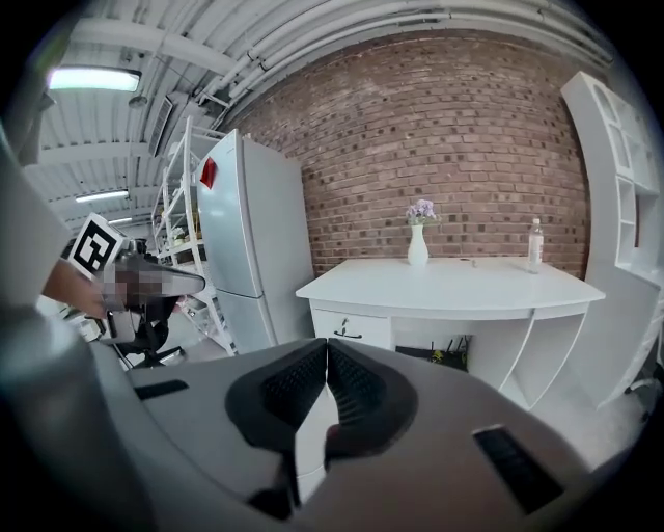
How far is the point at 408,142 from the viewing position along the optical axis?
74.8 centimetres

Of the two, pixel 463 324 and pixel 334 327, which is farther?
pixel 463 324

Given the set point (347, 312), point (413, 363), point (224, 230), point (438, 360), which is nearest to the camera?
point (413, 363)

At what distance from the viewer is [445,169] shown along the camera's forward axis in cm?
69.9

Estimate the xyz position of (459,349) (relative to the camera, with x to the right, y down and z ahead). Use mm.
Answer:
(876, 586, 797)

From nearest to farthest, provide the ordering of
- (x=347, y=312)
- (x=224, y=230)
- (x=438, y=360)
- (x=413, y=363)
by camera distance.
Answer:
(x=413, y=363), (x=347, y=312), (x=224, y=230), (x=438, y=360)

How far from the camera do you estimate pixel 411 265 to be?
769 millimetres

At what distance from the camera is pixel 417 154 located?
74.6cm

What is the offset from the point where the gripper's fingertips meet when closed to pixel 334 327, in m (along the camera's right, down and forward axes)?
(0.029, 0.212, 0.504)

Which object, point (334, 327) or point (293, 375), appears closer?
point (293, 375)

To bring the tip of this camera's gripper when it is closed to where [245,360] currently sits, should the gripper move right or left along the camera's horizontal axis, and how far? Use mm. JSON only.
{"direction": "left", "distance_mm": 33}

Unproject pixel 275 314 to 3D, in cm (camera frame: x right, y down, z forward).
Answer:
(-30.0, 28.9, 83.0)

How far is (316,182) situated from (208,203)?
2.437 ft

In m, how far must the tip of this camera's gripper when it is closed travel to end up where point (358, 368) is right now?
0.04

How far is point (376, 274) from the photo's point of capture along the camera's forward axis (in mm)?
708

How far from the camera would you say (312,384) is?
0.269 feet

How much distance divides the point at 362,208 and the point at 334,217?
0.21m

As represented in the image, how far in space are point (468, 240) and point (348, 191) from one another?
813 mm

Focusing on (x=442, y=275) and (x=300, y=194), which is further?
(x=300, y=194)

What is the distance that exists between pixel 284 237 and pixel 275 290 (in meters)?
0.32

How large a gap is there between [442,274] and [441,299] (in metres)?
0.25

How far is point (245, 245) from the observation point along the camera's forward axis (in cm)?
67.1

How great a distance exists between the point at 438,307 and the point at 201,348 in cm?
199.3

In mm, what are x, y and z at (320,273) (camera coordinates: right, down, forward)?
(-73, 89, 1257)

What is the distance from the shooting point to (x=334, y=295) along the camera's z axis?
0.54 m

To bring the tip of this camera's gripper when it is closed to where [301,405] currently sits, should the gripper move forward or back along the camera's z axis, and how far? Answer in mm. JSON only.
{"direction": "back", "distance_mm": 35}

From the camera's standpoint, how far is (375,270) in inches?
30.24
